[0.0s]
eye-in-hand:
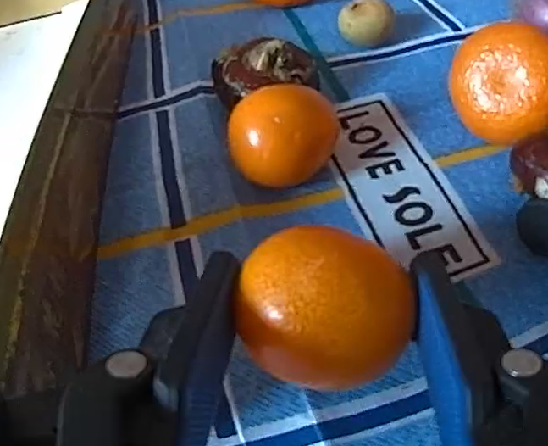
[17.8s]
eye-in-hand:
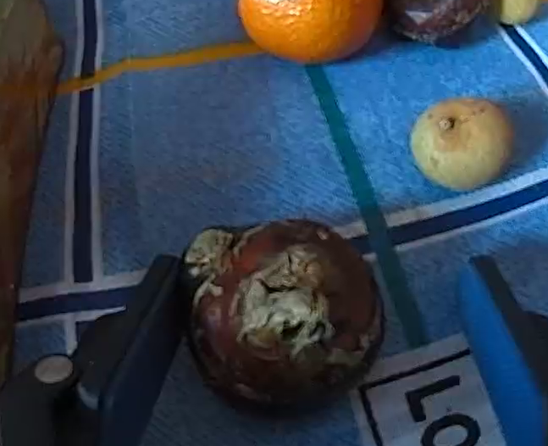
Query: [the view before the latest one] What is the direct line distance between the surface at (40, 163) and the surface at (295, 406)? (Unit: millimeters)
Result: 97 mm
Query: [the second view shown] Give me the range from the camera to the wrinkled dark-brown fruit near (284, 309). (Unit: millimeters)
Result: 97 mm
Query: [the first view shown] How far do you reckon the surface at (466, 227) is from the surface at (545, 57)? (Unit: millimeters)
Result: 71 mm
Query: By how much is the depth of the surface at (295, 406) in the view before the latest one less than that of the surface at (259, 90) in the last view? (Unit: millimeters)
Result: 26 mm
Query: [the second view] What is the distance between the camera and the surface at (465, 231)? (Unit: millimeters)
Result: 130 mm
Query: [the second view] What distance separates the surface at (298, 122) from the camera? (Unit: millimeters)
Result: 151 mm
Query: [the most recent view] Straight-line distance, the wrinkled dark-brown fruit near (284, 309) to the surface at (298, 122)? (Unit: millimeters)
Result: 71 mm
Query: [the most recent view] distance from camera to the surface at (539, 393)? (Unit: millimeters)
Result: 70 mm
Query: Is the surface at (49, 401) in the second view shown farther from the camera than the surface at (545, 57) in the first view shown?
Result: no
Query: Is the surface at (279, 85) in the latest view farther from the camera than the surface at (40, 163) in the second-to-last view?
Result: yes
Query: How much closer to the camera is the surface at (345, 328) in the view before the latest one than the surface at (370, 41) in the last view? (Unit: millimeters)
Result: 66 mm
